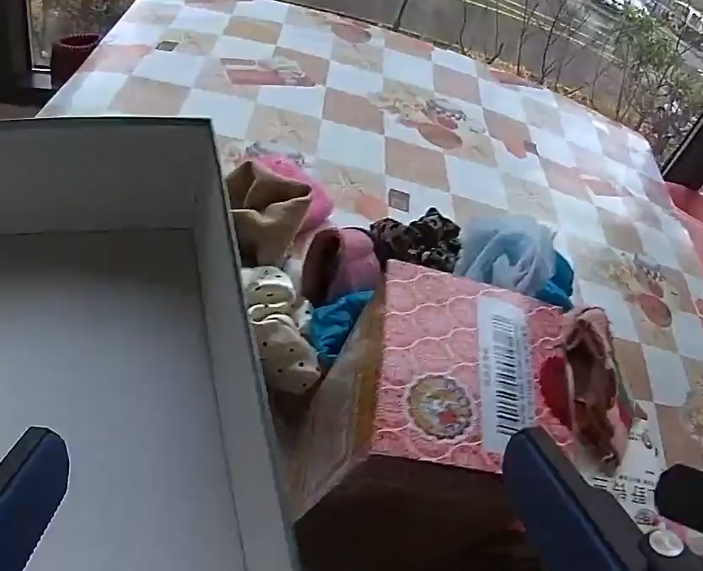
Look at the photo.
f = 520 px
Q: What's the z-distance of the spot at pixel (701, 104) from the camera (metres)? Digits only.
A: 1.082
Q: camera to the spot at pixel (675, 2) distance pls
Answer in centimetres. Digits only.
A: 87.4
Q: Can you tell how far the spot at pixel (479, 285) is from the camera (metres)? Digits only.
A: 0.195
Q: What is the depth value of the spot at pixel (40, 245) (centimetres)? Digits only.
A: 30.8
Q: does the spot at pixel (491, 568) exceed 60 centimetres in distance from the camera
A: Nope.
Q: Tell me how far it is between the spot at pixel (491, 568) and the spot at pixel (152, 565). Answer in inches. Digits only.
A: 7.7
